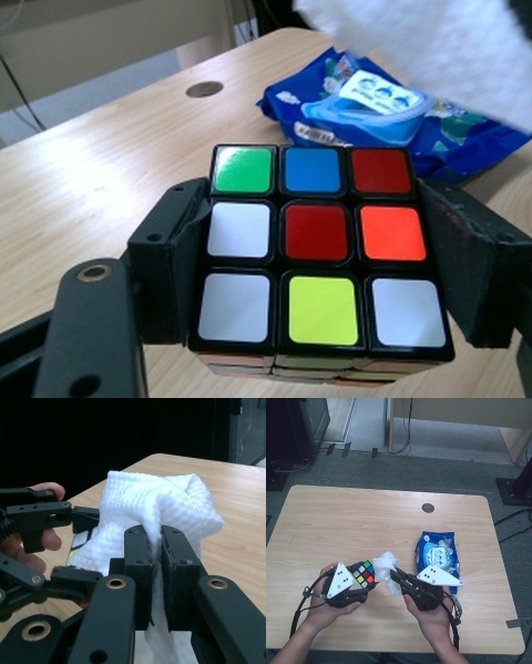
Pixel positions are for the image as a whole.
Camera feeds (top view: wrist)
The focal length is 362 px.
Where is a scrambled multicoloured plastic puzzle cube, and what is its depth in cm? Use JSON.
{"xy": [320, 257], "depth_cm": 9.0}
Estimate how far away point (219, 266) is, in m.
0.090
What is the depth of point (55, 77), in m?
1.382
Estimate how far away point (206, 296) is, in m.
0.086
